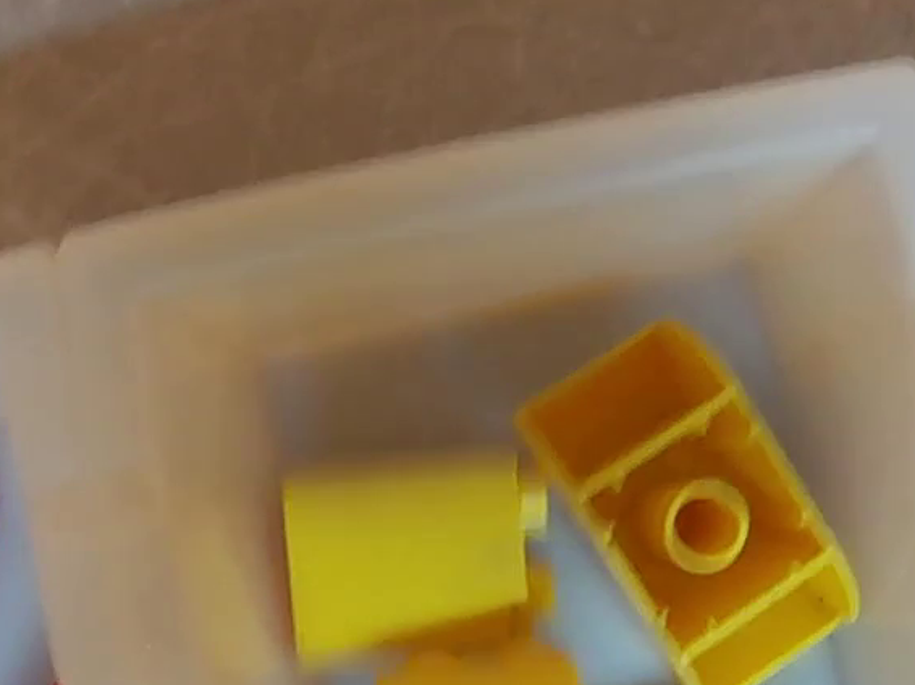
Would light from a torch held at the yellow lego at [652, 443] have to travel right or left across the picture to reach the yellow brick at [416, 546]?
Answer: Left
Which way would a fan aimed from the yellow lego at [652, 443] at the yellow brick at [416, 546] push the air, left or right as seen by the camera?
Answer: Left
